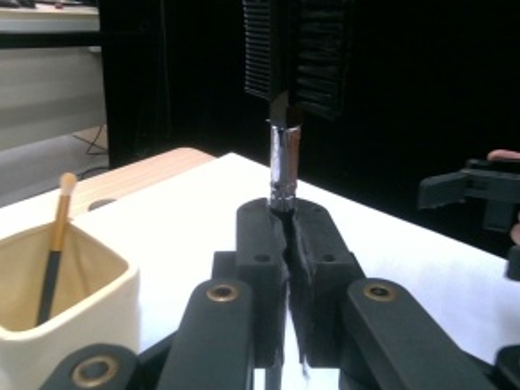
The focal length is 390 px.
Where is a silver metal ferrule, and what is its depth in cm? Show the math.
Position in the image: (285, 136)
Edges: (283, 211), (285, 129)
Size in pixels = √((285 - 283)² + (211 - 129)²) = 82 px
Actual size ≈ 2.1 cm
Distance from the camera = focal length × actual size / size in pixels = 390 × 2.1 / 82 = 10.0 cm
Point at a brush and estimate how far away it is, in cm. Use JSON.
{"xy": [68, 182], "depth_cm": 23.7}
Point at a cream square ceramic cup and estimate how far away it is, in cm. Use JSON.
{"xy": [9, 351], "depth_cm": 16.6}
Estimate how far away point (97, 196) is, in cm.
51.4
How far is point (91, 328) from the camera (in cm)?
19.0
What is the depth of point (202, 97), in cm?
141.8
